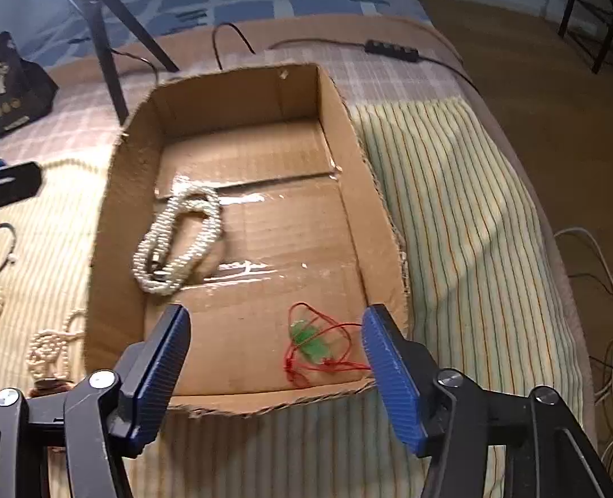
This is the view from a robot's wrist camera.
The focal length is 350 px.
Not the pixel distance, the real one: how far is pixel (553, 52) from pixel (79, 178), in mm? around 1708 mm
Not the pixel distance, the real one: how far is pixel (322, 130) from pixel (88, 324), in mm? around 249 mm
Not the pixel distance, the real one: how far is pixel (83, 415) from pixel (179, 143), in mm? around 292 mm
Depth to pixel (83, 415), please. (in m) around 0.059 m
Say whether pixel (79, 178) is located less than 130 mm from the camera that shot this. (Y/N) N
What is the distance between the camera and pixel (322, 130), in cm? around 30.6 cm
